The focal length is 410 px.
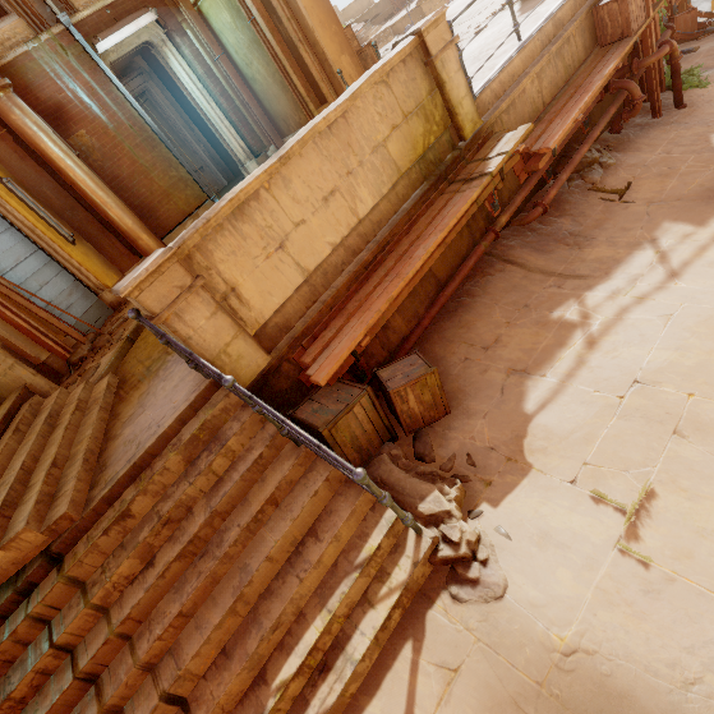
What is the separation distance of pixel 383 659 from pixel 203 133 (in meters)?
14.3

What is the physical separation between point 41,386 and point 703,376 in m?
8.61

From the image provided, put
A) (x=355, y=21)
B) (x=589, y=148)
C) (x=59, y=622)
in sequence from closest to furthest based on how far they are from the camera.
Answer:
1. (x=59, y=622)
2. (x=589, y=148)
3. (x=355, y=21)

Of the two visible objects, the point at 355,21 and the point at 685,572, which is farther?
the point at 355,21

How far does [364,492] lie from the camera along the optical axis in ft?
11.6

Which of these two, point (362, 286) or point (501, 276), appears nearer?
point (362, 286)

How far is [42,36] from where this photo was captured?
874 cm

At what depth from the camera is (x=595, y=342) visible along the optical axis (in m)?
4.52

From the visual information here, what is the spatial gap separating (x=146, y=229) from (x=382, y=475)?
343 inches

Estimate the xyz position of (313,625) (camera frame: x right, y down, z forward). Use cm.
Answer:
(-33, 210, 315)

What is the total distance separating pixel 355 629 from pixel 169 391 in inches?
127

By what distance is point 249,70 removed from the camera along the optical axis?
10641mm

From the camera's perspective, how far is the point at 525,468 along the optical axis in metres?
3.70

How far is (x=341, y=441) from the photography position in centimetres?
420

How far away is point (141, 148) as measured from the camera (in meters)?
10.0

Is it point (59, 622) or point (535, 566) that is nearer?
point (535, 566)

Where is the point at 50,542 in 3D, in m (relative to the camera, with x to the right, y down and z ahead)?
(-2.79, 1.70, 3.81)

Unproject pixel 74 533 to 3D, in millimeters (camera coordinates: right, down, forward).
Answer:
(-2559, 1613, 3796)

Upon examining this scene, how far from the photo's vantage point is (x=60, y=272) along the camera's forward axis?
9049 mm

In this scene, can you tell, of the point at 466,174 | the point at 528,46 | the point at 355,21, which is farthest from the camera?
the point at 355,21

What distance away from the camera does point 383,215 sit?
5381 mm

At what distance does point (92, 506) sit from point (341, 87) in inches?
372

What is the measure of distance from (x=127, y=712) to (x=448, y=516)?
288 cm
